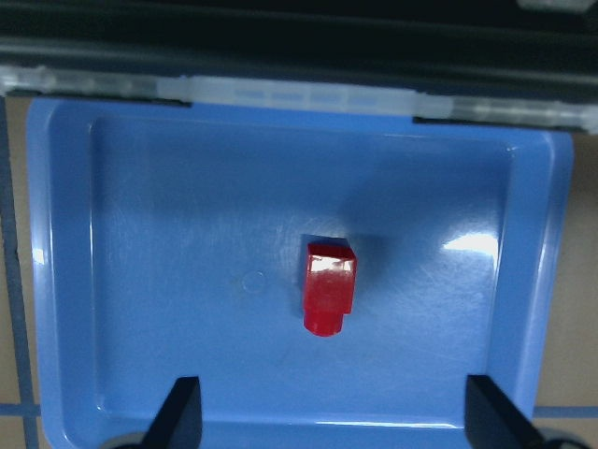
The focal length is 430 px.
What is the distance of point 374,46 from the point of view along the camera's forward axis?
11.6cm

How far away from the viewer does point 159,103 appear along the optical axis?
0.416 ft

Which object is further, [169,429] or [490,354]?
[490,354]

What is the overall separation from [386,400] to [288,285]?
11.4 cm

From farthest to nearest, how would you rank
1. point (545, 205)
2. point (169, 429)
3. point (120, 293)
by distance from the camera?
point (120, 293), point (545, 205), point (169, 429)

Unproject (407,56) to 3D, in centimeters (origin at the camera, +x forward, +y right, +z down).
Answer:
(11.6, 2.8, -4.5)

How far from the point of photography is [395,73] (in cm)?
11.7

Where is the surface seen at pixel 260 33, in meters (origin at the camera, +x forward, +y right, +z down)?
(0.115, -0.011, -0.051)

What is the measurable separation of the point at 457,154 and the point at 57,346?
0.960 ft

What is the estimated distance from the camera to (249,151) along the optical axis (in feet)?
0.94

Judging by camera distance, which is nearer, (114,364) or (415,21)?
(415,21)

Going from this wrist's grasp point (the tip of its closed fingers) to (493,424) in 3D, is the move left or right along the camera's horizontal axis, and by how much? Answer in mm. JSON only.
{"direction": "right", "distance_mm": 43}

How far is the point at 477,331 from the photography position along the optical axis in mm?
313

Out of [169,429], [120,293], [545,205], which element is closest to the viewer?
[169,429]

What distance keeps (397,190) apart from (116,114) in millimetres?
192

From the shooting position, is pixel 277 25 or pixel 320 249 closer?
pixel 277 25

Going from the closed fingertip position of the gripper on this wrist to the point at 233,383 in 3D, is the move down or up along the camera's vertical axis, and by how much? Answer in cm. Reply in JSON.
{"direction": "down", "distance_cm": 5.7}

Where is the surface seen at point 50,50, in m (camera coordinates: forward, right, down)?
(0.114, -0.067, -0.046)

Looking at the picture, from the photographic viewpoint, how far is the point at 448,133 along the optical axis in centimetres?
28.9

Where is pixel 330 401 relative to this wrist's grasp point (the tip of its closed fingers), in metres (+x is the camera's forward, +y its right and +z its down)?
(0.157, 0.008, 0.072)

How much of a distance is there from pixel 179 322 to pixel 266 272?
0.232 feet

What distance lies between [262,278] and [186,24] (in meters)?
0.21

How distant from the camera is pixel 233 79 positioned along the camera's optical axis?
0.388 feet

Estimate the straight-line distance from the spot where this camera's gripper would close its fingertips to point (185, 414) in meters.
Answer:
0.06

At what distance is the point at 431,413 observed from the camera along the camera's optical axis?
1.056 ft

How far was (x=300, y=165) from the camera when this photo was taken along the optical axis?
0.29 m

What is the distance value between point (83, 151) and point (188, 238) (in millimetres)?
87
